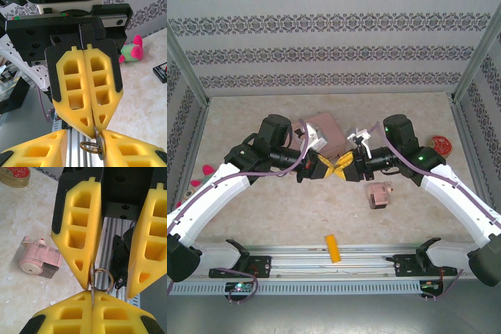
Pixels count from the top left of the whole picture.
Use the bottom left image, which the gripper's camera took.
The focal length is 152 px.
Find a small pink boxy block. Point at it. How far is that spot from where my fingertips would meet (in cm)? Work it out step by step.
Where the fingertips would meet: pixel (95, 298), depth ≈ 9.3 cm
Small pink boxy block: pixel (40, 261), depth ≈ 34.2 cm
Forward = object depth - fingertip depth = 34.2 - 9.3 = 24.9 cm
Right of the fingertips ≈ -12.0 cm
Down from the fingertips ≈ 0.9 cm
Distance = sqrt(forward^2 + right^2 + down^2) = sqrt(24.9^2 + (-12.0)^2 + 0.9^2) = 27.7 cm
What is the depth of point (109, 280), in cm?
46.6
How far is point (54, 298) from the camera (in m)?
0.370
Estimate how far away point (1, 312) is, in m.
0.307
